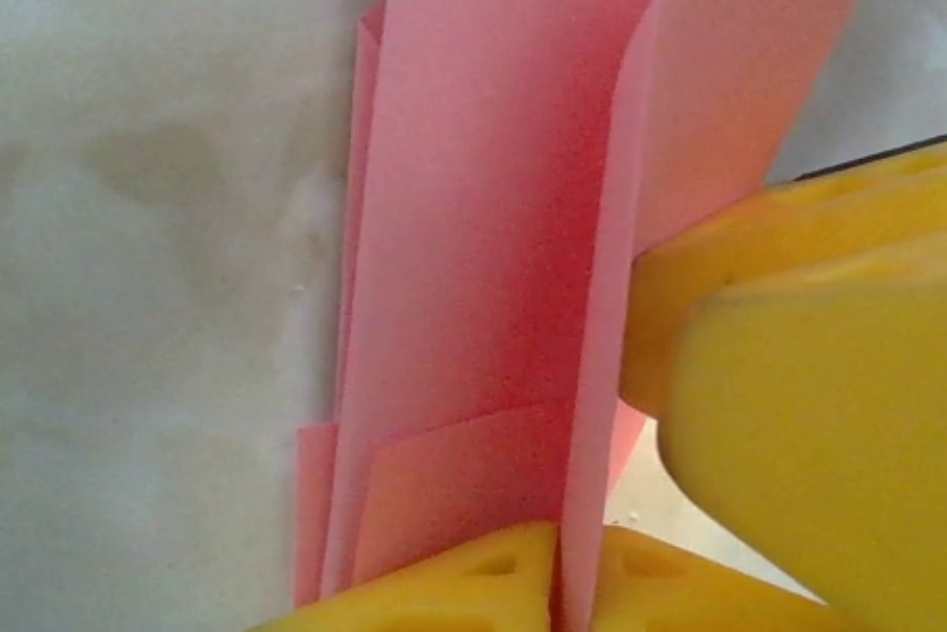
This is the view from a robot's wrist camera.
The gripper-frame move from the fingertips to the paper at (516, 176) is 0.6 centimeters to the left, 4.2 centimeters up and 1.4 centimeters forward.
